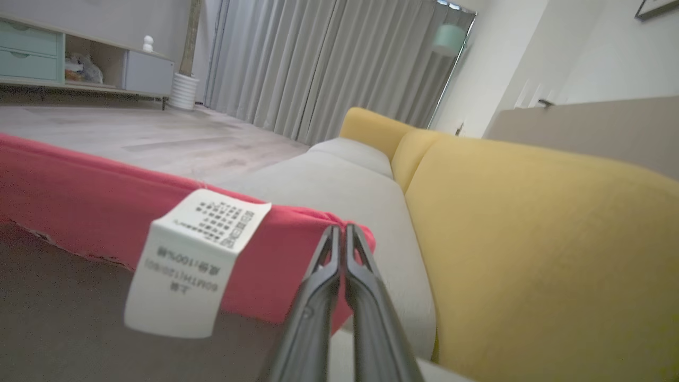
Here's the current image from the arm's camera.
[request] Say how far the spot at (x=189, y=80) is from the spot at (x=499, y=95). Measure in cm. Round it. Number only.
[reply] 287
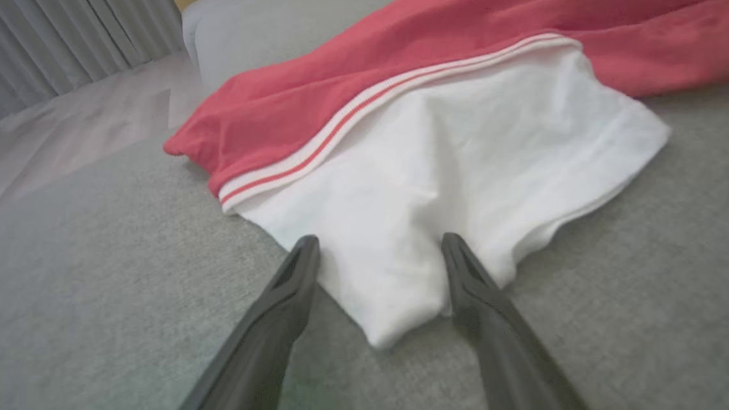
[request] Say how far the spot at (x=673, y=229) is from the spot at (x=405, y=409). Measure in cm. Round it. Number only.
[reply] 9
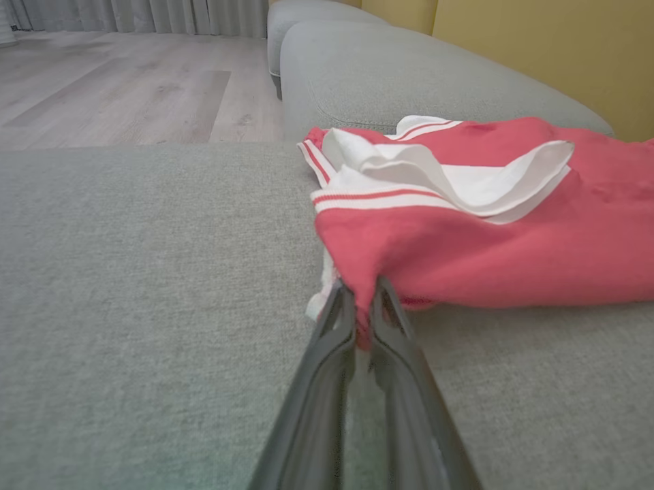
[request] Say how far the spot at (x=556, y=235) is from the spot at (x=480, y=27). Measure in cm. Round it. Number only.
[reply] 115
